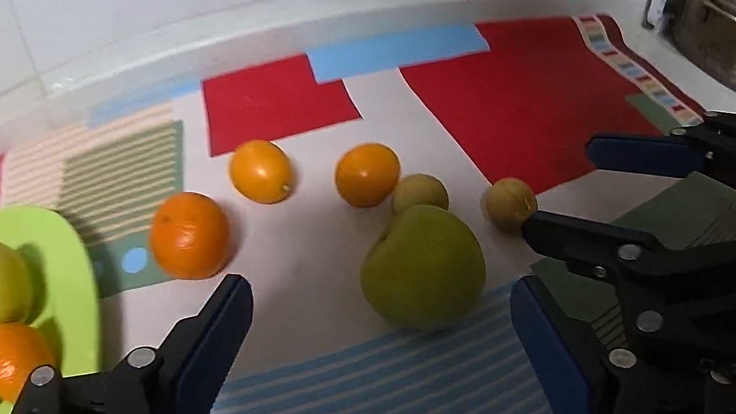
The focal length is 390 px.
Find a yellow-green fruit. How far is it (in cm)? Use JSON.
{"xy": [411, 190], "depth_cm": 18.6}
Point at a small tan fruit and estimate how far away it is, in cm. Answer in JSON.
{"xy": [510, 201], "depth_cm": 18.1}
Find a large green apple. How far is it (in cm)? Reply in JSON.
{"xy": [422, 276], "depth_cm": 12.9}
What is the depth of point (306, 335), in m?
0.154
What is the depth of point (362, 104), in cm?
27.5
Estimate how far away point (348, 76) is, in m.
0.292
